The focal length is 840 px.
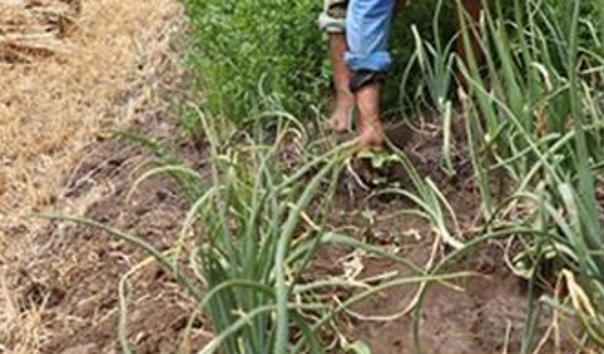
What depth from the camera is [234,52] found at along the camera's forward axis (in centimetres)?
311

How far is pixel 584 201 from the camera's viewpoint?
56.7 inches

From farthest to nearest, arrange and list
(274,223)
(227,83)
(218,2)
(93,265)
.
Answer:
(218,2), (227,83), (93,265), (274,223)

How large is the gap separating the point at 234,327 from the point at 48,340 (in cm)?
108

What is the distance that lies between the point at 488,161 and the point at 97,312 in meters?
1.06

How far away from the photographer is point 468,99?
203 centimetres

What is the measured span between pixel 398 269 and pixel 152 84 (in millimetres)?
2591

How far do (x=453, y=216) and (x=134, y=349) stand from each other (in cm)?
82

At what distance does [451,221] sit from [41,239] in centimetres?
129

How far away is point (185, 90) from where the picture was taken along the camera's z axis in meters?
4.11

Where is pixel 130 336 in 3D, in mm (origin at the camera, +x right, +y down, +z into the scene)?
(-383, 358, 1959)

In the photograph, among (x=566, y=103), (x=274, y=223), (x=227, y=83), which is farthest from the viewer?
(x=227, y=83)

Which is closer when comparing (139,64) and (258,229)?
(258,229)

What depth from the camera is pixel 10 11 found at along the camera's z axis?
569 cm

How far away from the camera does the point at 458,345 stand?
1.77m

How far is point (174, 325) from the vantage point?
194 centimetres

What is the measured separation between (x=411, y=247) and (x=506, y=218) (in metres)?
0.26

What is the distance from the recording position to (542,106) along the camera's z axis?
2027 mm

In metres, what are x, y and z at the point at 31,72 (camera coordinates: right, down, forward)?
(-1.64, -0.64, 5.26)

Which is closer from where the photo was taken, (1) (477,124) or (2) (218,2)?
(1) (477,124)

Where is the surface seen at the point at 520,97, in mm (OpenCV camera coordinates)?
(518, -187, 1946)

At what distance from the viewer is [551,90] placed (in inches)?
73.8

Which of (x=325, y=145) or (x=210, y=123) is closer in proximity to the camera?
(x=210, y=123)
